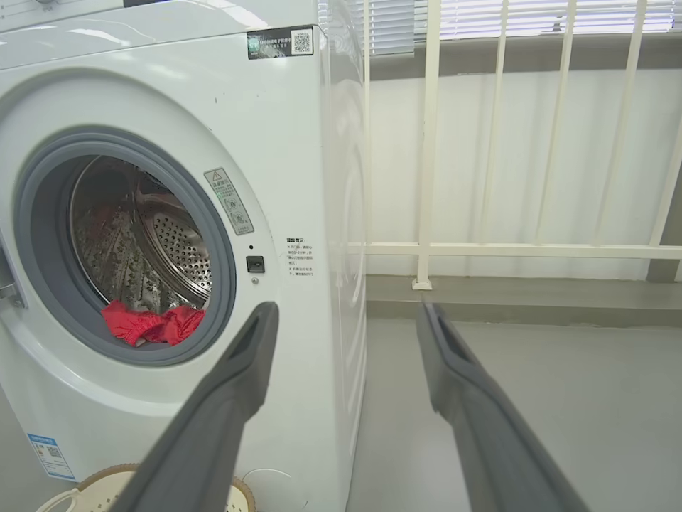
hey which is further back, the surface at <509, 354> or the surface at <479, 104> the surface at <479, 104>
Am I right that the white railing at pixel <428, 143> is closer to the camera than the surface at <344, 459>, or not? no
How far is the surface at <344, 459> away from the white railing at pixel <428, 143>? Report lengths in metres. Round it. approximately 1.0m
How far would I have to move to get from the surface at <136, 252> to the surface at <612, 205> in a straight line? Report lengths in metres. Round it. approximately 1.6m
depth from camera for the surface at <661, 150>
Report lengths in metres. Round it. approximately 1.2m
